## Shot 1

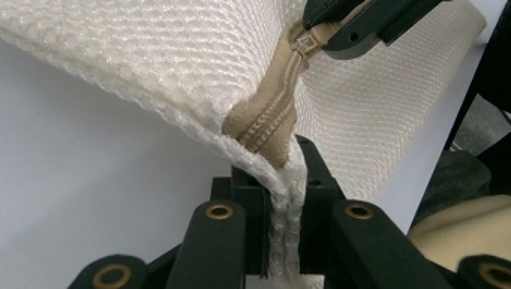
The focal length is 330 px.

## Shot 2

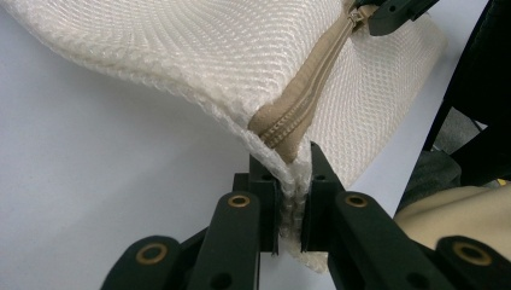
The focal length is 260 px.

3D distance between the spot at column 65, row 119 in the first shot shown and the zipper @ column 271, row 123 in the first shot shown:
7.4cm
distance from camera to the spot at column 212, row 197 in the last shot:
11.0cm
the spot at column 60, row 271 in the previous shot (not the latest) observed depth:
8.7cm
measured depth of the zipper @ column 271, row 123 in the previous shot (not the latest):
7.7cm
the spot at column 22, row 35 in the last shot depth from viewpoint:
11.2cm
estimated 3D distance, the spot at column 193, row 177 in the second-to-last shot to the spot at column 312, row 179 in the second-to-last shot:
5.3cm
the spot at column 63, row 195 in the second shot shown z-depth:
9.2cm
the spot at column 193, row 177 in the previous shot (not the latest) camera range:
11.5cm
